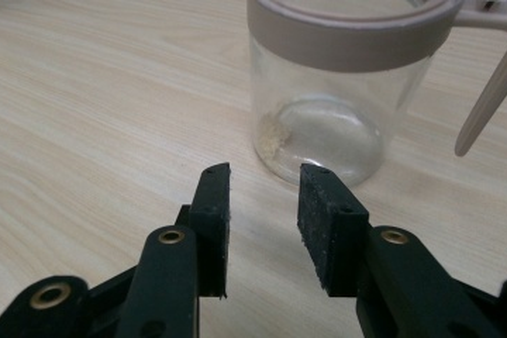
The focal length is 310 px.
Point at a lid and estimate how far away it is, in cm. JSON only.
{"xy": [345, 35], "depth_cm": 9.7}
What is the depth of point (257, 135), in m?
0.174
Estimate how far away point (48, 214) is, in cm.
17.2
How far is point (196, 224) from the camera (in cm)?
7.3
